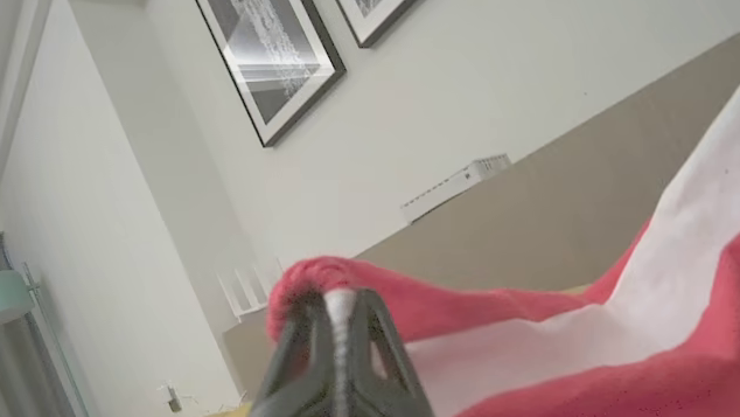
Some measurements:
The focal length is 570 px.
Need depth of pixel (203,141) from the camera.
About 2.0 meters
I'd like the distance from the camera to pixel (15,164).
About 2.8 meters
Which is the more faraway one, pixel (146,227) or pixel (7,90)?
Pixel (7,90)
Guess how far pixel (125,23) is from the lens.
About 2.0 meters
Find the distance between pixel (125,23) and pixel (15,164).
About 1.3 meters
